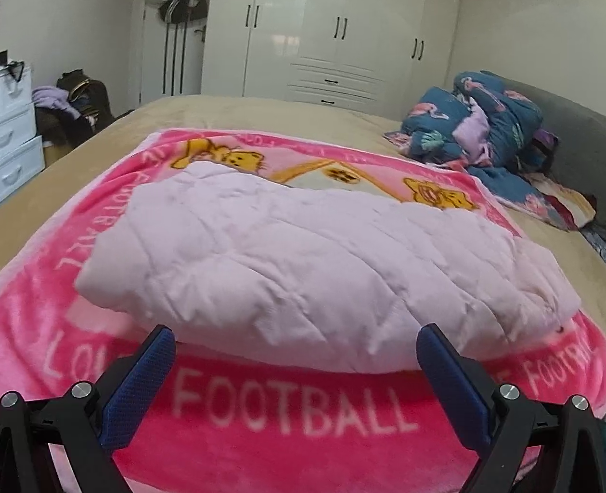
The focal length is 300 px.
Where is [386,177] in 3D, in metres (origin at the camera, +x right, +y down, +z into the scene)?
(0.227, -0.187, 0.772)

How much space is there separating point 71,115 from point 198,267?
176.9 cm

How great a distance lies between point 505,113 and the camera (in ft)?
3.147

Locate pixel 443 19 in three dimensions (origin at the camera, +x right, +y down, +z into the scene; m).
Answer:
(1.453, -2.298, 2.107)

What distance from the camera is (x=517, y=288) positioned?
0.989 ft

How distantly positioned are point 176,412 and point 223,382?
0.054 m

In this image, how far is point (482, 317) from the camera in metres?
0.254

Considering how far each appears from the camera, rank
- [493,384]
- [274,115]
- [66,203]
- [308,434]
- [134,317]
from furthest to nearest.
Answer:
[274,115] → [66,203] → [308,434] → [134,317] → [493,384]

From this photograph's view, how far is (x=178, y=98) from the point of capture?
143.7 cm

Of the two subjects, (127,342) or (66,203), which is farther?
(66,203)

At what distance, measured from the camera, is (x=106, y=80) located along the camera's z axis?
2.127m

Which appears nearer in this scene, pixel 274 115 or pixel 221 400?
pixel 221 400

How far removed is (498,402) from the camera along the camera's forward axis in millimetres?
63

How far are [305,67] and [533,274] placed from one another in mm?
2686

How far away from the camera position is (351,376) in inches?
10.92

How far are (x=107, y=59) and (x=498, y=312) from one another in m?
3.357

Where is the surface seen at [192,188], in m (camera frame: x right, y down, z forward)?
(-0.132, -0.069, 0.334)

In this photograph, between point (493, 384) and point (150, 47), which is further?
point (150, 47)

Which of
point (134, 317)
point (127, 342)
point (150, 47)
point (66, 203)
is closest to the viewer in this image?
point (134, 317)

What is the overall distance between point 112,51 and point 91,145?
8.147ft

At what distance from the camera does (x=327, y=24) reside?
2.141m

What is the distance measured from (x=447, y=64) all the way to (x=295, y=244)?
10.689 feet

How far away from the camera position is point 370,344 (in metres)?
0.233
